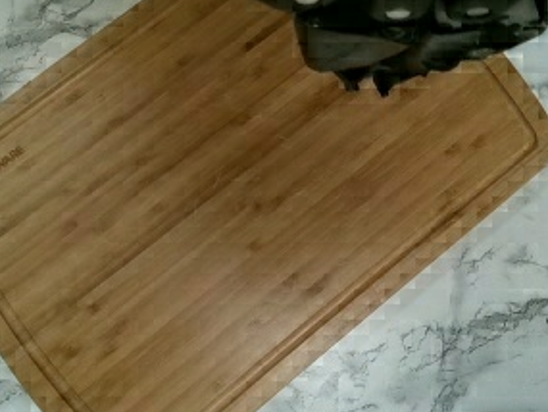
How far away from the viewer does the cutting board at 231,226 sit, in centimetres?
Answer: Around 43.0 centimetres.
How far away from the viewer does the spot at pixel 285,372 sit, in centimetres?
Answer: About 42.2 centimetres from the camera.
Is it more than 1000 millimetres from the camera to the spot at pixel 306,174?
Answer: No.
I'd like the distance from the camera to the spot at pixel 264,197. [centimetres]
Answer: Estimated at 43.4 centimetres.
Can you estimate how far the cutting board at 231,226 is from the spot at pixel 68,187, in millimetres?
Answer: About 124 millimetres apart.
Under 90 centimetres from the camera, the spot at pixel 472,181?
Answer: Yes.
